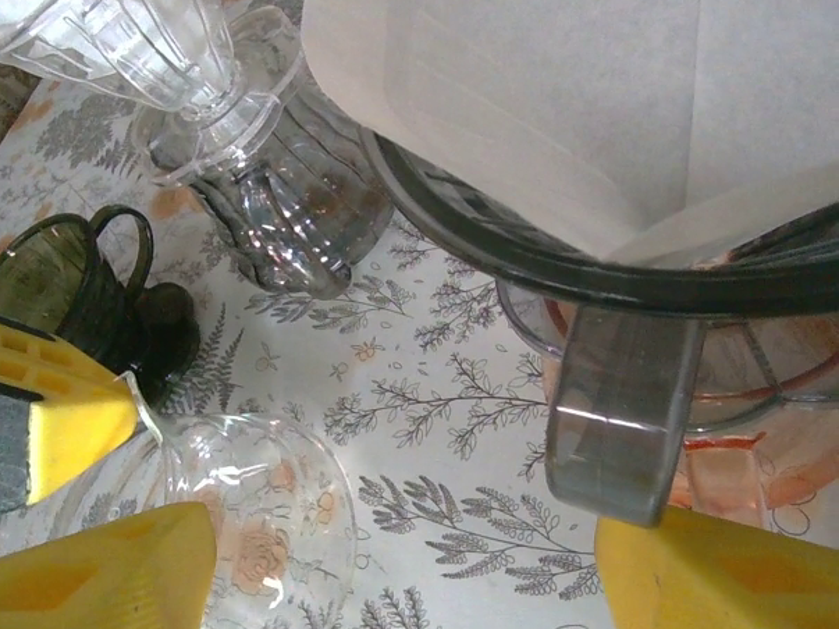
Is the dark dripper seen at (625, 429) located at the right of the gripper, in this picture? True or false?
true
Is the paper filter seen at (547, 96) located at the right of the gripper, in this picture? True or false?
true
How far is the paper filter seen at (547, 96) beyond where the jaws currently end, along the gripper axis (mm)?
~45 millimetres
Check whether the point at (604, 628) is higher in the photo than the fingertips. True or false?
false
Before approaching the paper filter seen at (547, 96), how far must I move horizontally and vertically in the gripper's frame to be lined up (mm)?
right 29 millimetres, then up 66 millimetres
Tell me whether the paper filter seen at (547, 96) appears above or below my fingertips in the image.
above
